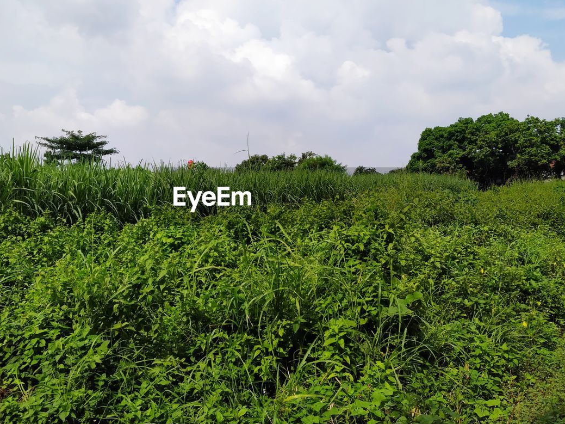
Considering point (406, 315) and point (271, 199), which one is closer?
point (406, 315)

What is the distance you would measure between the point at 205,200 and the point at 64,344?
4.01 m

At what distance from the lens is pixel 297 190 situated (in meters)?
8.06

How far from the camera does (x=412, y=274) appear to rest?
3744 millimetres

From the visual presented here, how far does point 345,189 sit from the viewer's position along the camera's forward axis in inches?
373

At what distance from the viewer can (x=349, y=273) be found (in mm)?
3151

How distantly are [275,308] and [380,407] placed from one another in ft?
2.72

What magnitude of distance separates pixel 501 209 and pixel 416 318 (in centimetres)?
629

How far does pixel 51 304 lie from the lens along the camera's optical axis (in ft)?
9.38

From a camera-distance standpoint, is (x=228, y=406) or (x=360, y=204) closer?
(x=228, y=406)

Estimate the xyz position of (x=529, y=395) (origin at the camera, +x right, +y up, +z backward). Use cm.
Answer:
(151, -113, -286)

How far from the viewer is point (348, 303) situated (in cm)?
285

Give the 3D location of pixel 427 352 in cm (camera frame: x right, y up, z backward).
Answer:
(99, -96, -313)

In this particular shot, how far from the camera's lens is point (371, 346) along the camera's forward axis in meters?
2.69

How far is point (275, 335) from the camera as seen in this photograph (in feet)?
8.99

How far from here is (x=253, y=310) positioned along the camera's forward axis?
110 inches

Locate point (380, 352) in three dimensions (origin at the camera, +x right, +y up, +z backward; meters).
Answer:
(0.59, -0.84, -2.73)

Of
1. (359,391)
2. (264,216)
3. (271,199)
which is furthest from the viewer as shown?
(271,199)

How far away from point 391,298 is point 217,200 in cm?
417

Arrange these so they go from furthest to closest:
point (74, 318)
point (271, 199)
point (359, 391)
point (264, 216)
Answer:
1. point (271, 199)
2. point (264, 216)
3. point (74, 318)
4. point (359, 391)

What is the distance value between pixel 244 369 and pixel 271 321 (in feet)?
1.18

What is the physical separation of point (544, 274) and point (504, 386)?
2269 mm

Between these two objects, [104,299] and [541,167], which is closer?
[104,299]
